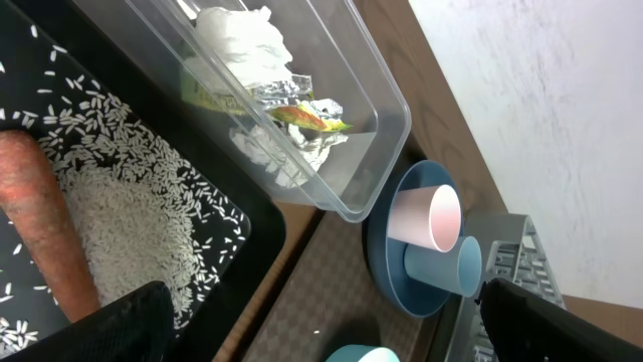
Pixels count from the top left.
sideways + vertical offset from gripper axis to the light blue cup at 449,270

Right by 15.3 cm, then down by 20.0 cm

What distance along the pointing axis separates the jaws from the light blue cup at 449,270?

23.8 cm

